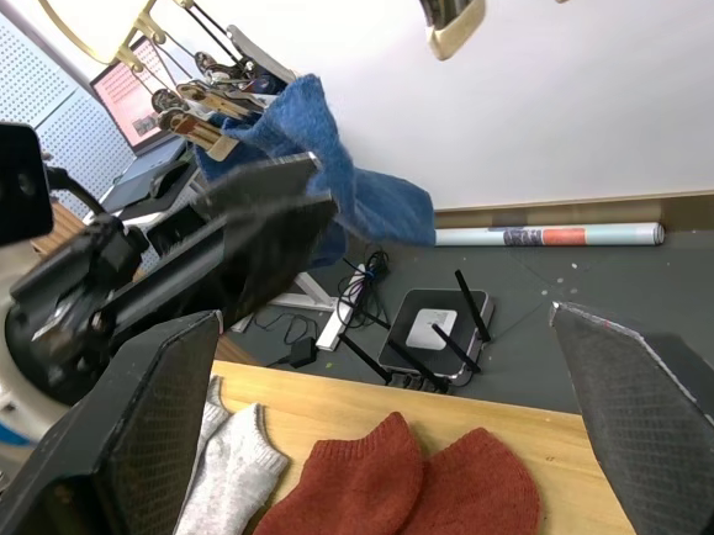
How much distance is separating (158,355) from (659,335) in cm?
8.2

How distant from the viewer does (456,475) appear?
9.96 inches

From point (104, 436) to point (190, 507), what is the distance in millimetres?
331

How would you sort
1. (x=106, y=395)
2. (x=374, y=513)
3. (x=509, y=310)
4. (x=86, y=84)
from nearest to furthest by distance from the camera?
(x=106, y=395)
(x=374, y=513)
(x=509, y=310)
(x=86, y=84)

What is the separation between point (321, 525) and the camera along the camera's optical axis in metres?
0.274

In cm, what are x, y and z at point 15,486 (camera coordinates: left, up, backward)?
(4.0, -2.6, -5.5)

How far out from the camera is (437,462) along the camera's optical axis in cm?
26.3

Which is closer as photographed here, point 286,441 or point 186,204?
point 186,204

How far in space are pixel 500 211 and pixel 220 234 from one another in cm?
117.8

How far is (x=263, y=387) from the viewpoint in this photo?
1.303ft

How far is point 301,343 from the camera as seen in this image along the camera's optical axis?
1.380m

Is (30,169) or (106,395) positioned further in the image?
(30,169)

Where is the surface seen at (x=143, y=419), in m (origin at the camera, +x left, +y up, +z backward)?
(0.030, -0.021, -0.066)

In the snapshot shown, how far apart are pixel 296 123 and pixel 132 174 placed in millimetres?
1252

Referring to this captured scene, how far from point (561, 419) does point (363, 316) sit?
1073 millimetres

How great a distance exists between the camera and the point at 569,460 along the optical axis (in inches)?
9.42

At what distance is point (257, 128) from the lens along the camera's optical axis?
0.200m

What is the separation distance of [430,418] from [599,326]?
0.219m

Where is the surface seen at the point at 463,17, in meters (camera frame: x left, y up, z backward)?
(-0.031, 0.073, -0.140)

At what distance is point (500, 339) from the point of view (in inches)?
41.51

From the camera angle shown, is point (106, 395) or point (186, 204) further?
point (186, 204)

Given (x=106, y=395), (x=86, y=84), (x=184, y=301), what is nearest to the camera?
(x=106, y=395)

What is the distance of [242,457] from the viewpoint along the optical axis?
34.4cm
